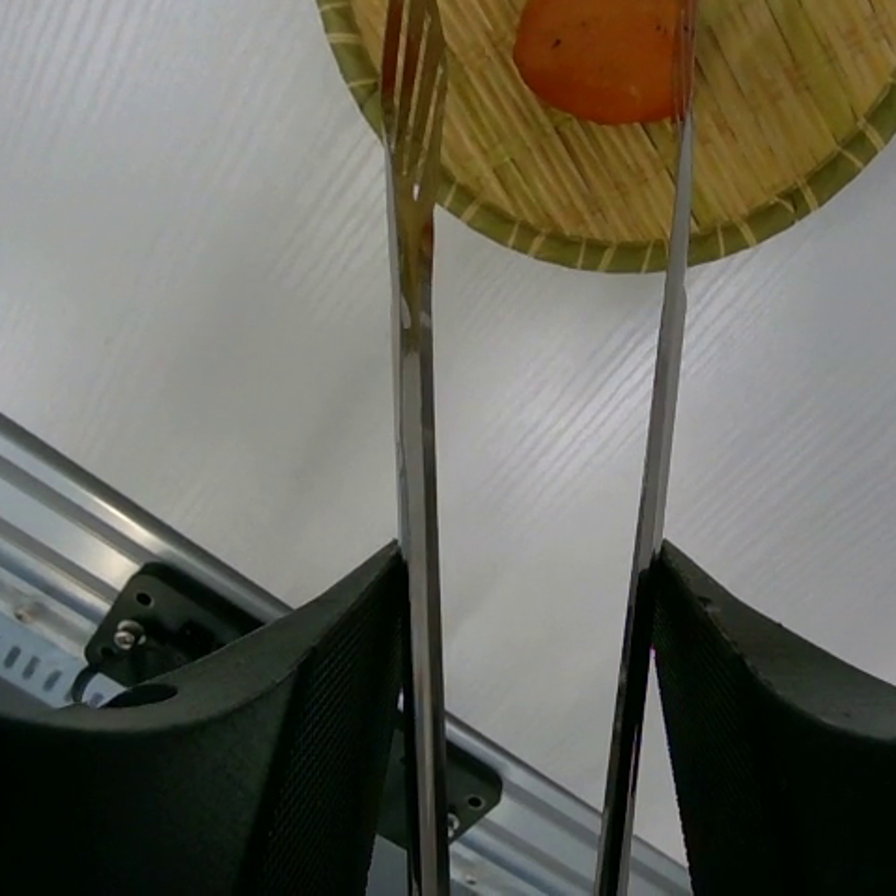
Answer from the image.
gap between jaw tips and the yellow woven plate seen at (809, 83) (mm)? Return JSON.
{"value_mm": 160}

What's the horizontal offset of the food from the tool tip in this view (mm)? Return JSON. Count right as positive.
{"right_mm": 18}

